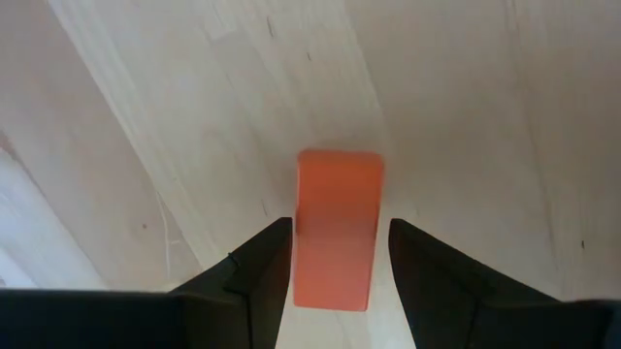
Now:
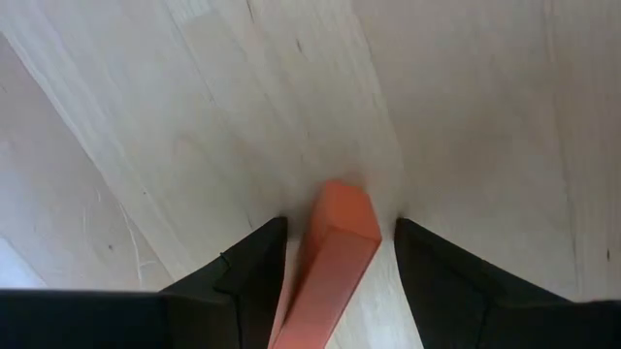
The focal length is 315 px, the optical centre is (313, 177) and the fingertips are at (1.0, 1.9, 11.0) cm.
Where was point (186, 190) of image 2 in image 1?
[211, 178]
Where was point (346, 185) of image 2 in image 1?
[345, 171]
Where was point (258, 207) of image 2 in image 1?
[271, 192]
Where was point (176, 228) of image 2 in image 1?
[200, 211]
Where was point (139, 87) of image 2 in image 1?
[178, 91]
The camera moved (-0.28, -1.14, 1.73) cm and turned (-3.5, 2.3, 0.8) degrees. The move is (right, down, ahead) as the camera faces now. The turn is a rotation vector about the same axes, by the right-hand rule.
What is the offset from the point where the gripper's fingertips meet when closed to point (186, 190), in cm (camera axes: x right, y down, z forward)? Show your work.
Match in image 1: (211, 178)
Lens distortion: small
Corrected for the turn = (211, 178) rotated by (3.5, -2.3, -0.8) degrees = (197, 160)
Shift in y = 160 - 190 = -30 px
Pixels from centre = 160 - 177 = -17 px
Depth = (focal length · move down - pixels from centre · move ahead) / shift = (315 · (-1.14) - (-17) · 1.73) / (-30) = (-359.1 - (-29.41)) / (-30) = -329.69 / (-30) = 11.0 cm
Right of the camera = (x - centre x) · depth / focal length = (186 - 313) · 11.0 / 315 = -4.4 cm
Down from the camera = (y - centre y) · depth / focal length = (190 - 177) · 11.0 / 315 = 0.5 cm
Offset = (right, down, depth) - fingertips = (-4.4, 0.5, 11.0) - (1.0, 1.9, 11.0) = (-5.4, -1.4, 0.0) cm
If I closed now, would that point be between the fingertips? no
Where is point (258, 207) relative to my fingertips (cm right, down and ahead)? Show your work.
Match in image 1: (271, 192)
Lens distortion: small
Corrected for the turn = (271, 192) rotated by (3.5, -2.3, -0.8) degrees = (258, 173)
Shift in y = 173 - 207 = -34 px
Pixels from centre = 173 - 177 = -4 px
Depth = (focal length · move down - pixels from centre · move ahead) / shift = (315 · (-1.14) - (-4) · 1.73) / (-34) = (-359.1 - (-6.92)) / (-34) = -352.18 / (-34) = 10.4 cm
Right of the camera = (x - centre x) · depth / focal length = (258 - 313) · 10.4 / 315 = -1.8 cm
Down from the camera = (y - centre y) · depth / focal length = (207 - 177) · 10.4 / 315 = 1.0 cm
Offset = (right, down, depth) - fingertips = (-1.8, 1.0, 10.4) - (1.0, 1.9, 11.0) = (-2.8, -0.9, -0.6) cm
If I closed now, would that point be between the fingertips? maybe
